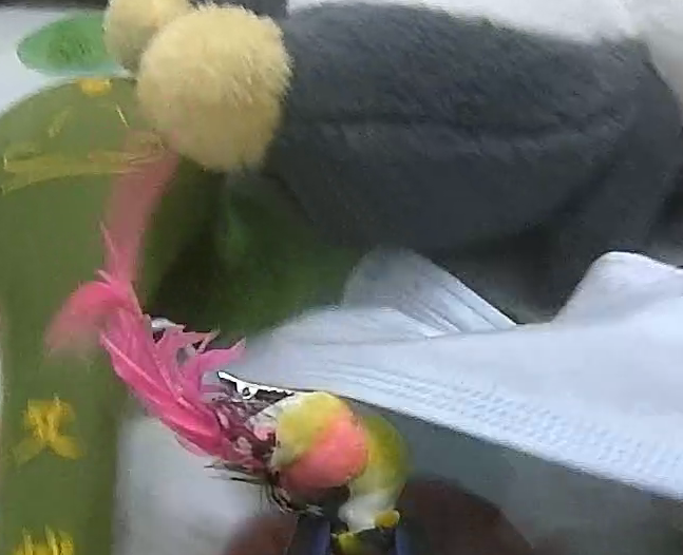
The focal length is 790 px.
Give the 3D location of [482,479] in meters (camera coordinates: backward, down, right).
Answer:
(-0.221, 0.058, 0.041)

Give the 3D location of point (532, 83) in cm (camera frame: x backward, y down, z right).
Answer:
(-23.4, -6.0, 5.8)

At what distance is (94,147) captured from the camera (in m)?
0.255

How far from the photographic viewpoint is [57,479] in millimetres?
172

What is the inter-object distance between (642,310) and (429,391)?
0.160ft

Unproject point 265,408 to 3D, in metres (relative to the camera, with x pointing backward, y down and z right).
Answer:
(-0.163, 0.027, -0.016)

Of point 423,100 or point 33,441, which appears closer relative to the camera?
point 33,441

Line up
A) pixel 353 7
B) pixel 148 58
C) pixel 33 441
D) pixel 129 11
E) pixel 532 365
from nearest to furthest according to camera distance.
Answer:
pixel 532 365 → pixel 33 441 → pixel 148 58 → pixel 353 7 → pixel 129 11

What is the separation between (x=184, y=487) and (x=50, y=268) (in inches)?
2.95

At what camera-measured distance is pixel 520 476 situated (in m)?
0.222

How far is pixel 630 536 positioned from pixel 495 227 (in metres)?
0.108

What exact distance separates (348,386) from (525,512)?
79mm

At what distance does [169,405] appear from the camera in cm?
16.8

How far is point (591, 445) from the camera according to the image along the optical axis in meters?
0.139

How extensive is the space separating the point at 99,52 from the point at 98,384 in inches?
11.83

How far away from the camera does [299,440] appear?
0.516ft

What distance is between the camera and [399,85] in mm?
220

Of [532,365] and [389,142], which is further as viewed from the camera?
[389,142]

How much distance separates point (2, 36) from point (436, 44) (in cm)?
34.8

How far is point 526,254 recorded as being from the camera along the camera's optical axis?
282 millimetres

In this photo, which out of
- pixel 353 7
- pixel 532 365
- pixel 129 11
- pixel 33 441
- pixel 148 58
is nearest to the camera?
pixel 532 365

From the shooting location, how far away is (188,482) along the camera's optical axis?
21.5cm

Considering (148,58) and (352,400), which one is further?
(148,58)
